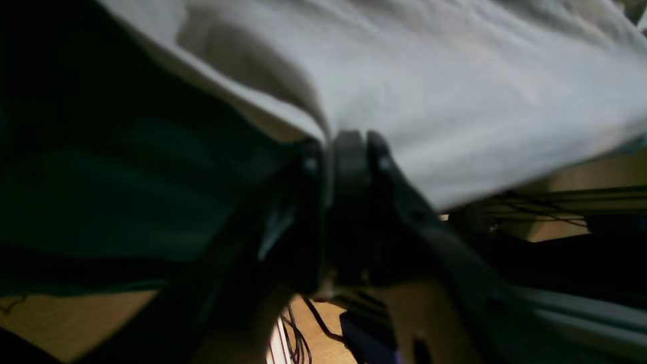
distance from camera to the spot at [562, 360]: 4.9cm
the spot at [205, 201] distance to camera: 20.1cm
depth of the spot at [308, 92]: 13.3cm
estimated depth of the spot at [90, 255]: 18.1cm
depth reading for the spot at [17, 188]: 17.3cm
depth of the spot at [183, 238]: 19.7cm
